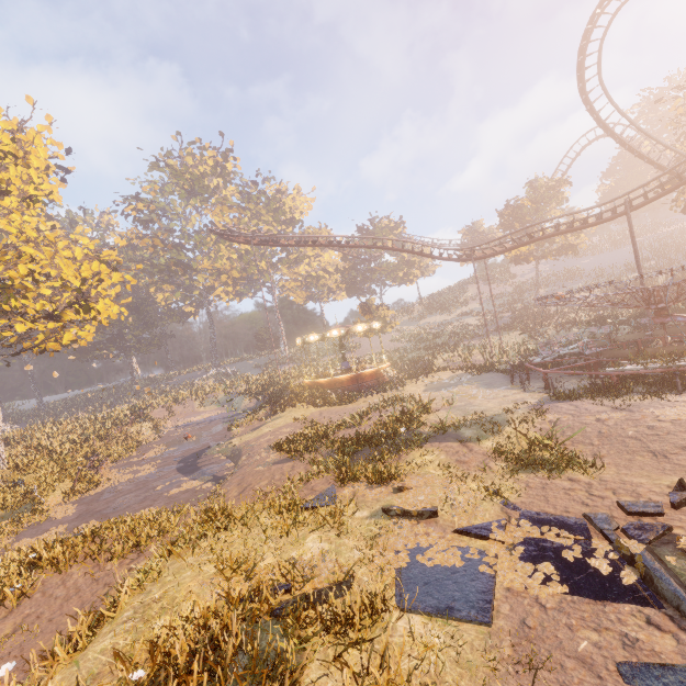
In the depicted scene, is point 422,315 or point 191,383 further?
point 422,315

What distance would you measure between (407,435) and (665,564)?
8449 millimetres

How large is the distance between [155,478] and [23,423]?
53081 mm

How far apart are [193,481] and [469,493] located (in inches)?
451

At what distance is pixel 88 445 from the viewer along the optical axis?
25.4 m

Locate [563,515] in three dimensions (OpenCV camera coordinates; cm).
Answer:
(424, 331, 672)

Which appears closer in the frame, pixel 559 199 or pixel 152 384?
pixel 559 199

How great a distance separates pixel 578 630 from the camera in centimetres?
434

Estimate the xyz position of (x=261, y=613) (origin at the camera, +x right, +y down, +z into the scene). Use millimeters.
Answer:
(-1187, 3948, 5137)

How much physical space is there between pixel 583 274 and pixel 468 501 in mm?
59167

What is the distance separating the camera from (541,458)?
920 centimetres

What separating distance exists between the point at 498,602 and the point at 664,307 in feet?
57.2

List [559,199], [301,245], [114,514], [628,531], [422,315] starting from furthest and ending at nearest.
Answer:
[422,315] > [559,199] > [301,245] > [114,514] > [628,531]

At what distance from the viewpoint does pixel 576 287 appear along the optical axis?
162ft

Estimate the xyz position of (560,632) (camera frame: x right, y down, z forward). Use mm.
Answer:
(2710, 3612, 4361)

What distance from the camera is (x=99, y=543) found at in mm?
9047

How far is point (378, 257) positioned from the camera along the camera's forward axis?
192 feet

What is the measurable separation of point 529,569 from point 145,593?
620 cm

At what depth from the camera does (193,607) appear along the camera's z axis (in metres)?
5.15

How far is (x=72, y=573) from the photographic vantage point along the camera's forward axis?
7866 mm

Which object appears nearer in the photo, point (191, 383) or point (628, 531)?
point (628, 531)

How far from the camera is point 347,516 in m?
7.86

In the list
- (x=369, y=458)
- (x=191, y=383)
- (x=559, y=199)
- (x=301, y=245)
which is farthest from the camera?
(x=191, y=383)
